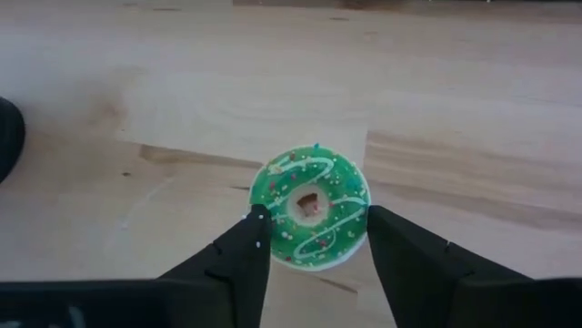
How does the arm need to move the fingertips, in the gripper frame, to reach the green donut (cm)?
Answer:
0.4 to the left / 1.1 up / 0.3 forward
